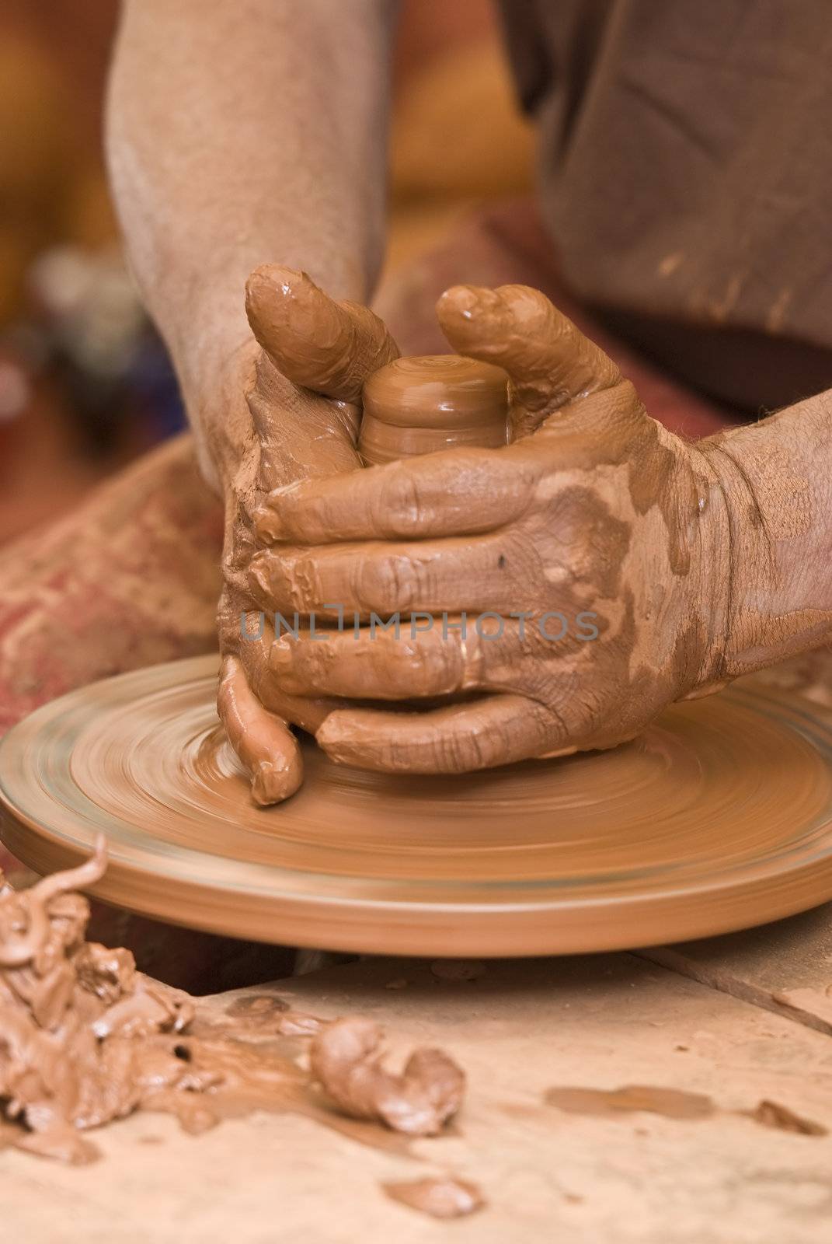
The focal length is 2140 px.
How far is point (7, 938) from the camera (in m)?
0.56
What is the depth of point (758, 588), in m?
0.69
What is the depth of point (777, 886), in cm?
62.8
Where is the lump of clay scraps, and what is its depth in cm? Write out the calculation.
Pixel: (381, 1086)
Endpoints: (311, 1046), (457, 1110)
Apparent size = √((457 − 311)² + (1110 − 1046)²) = 159 px
Real size ≈ 4.1 cm
Distance = focal length × real size ÷ apparent size = 2140 × 4.1 ÷ 159 = 55.2 cm
